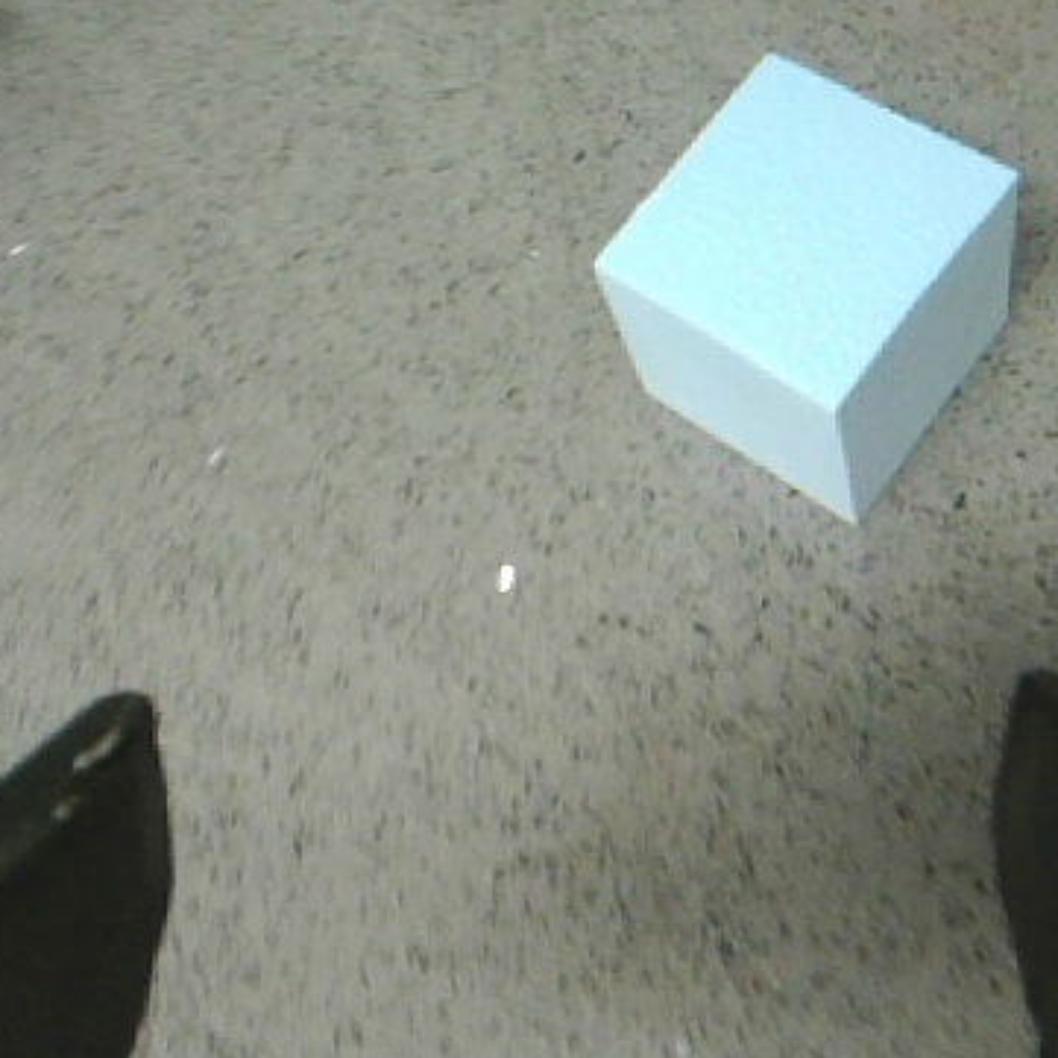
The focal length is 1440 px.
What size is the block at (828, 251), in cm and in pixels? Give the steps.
True size ≈ 8.1 cm
Edges: (702, 427), (918, 127)
Size in the image = √((918 - 702)² + (427 - 127)²) = 370 px
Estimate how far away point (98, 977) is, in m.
0.097
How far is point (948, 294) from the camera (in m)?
0.281
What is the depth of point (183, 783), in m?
0.326
